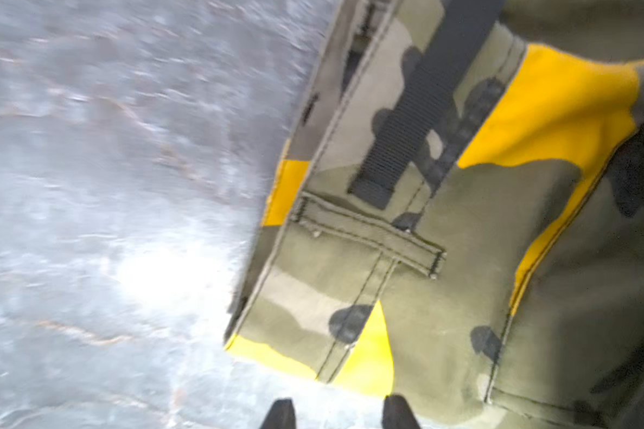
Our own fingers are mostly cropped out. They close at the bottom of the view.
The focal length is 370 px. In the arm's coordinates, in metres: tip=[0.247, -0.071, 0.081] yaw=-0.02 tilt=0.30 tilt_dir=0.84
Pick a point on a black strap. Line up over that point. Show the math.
Black strap: pixel (425, 84)
Spot straight below the gripper: (299, 319)
Error right in the image ≈ 0.044 m
Error up in the image ≈ 0.082 m
Image right, in the arm's axes = (cos(yaw), sin(yaw)) = (cos(-0.02), sin(-0.02)) = (1.000, -0.020)
Image up, in the arm's axes = (-sin(yaw), cos(yaw)) = (0.020, 1.000)
Move = error right × image right + error up × image up = 0.044 × (1.000, -0.020) + 0.082 × (0.020, 1.000) = (0.046, 0.081) m
New position = tip + move = (0.247, -0.071) + (0.046, 0.081) = (0.293, 0.010) m
Distance to move = √(0.046² + 0.081²) = 0.093 m
Lined up before moving (within 0.02 m)? 0.093 ≥ 0.02, so no
